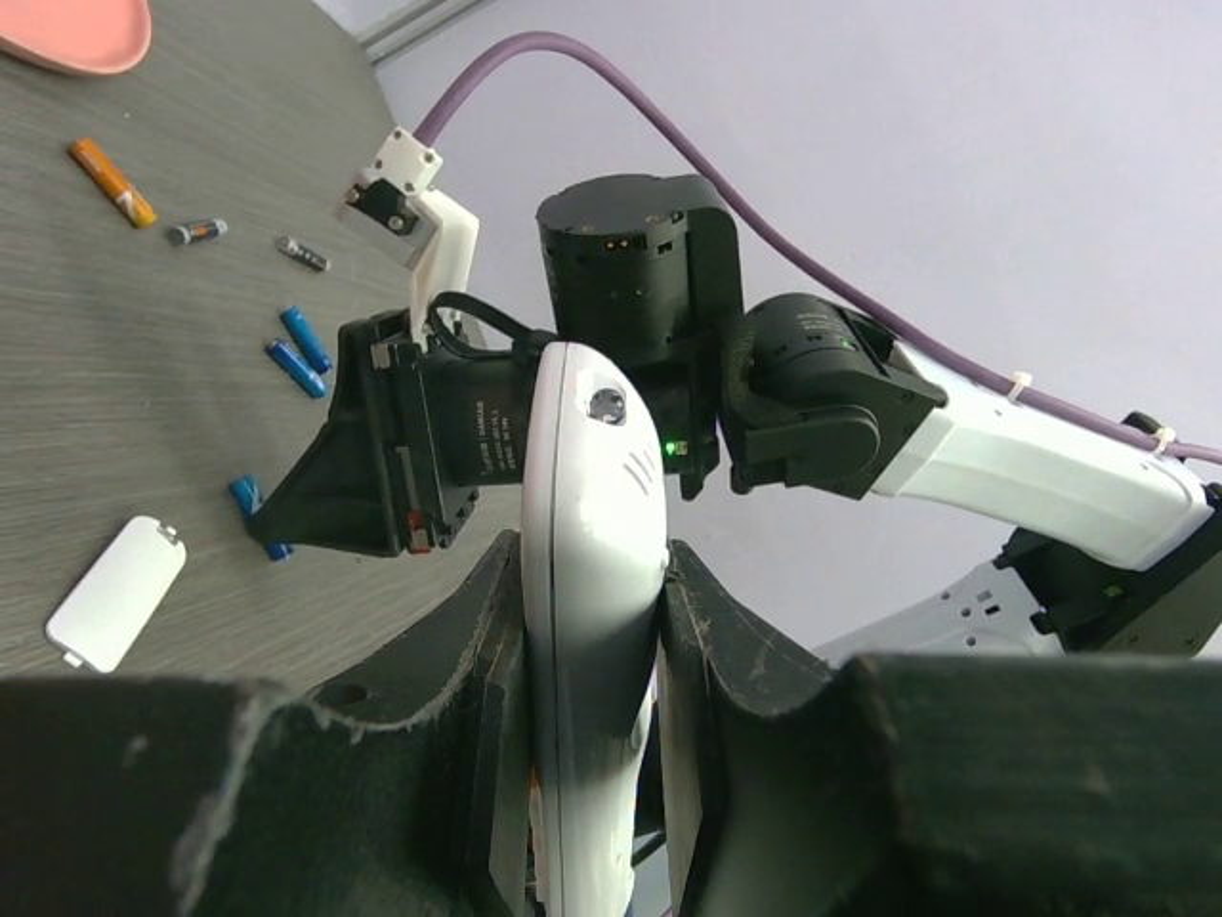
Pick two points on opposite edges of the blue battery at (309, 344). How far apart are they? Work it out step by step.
Real size ≈ 4.2 cm
Endpoints: (288, 310), (326, 372)
Apparent size = √((326 − 288)² + (372 − 310)²) = 73 px
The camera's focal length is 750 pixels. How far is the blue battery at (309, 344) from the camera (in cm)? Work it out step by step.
Depth = focal length × real size / apparent size = 750 × 4.2 / 73 = 43.2 cm
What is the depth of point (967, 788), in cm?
3.1
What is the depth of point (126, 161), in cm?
37.1
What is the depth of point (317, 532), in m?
0.337
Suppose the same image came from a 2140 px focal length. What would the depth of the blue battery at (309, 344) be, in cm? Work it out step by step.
Depth = focal length × real size / apparent size = 2140 × 4.2 / 73 = 123.1 cm
